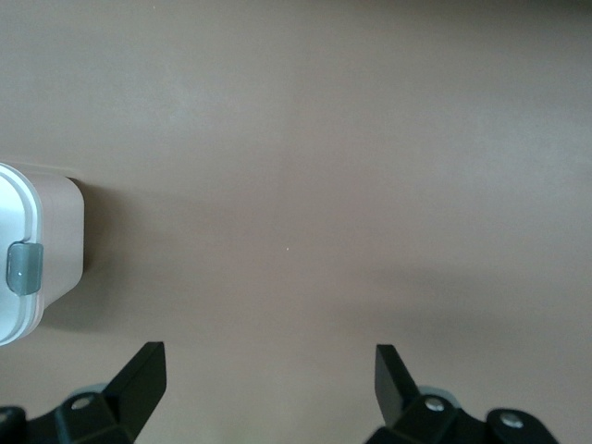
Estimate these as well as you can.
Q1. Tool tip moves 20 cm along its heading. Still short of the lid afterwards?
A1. yes

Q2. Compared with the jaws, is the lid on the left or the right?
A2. left

